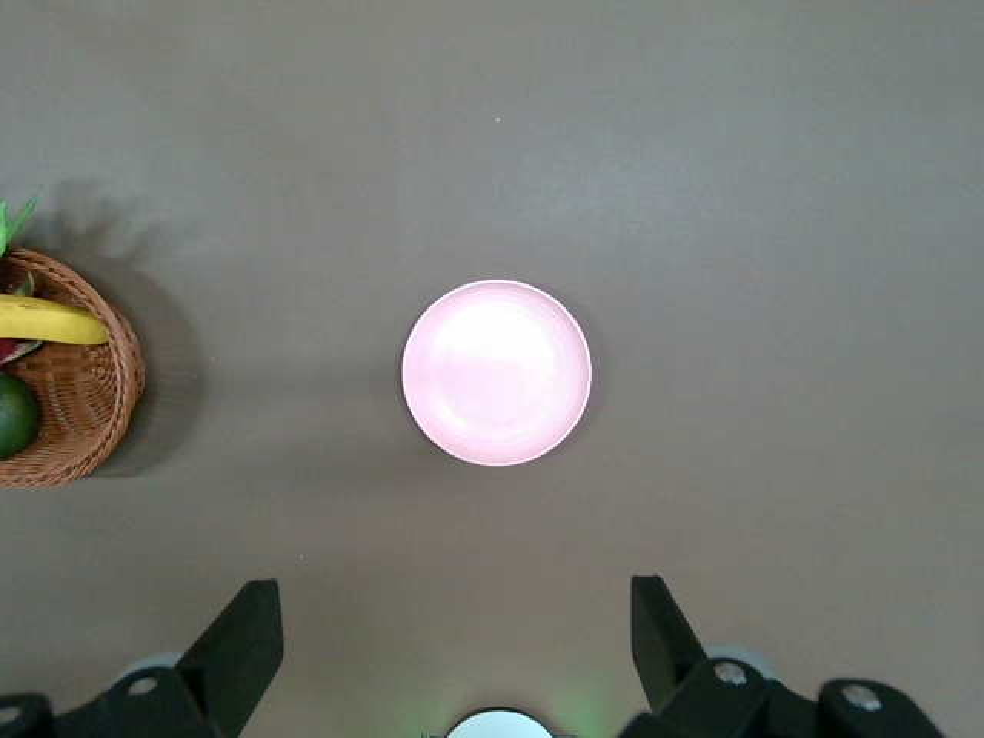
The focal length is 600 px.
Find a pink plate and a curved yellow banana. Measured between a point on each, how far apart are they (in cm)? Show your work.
Pink plate: at (497, 360), depth ≈ 63.0 cm
Curved yellow banana: at (36, 319), depth ≈ 54.3 cm
Offset in the image plane ≈ 42.7 cm
Depth offset = 63.0 − 54.3 = 8.7 cm
Distance = √(offset in the image plane² + depth offset²) = √(42.7² + 8.7²) = 43.6 cm
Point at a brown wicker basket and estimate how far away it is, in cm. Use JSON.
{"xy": [86, 388], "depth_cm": 63.4}
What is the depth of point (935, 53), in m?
0.578
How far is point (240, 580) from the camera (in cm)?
68.4
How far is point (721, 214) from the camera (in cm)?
60.7
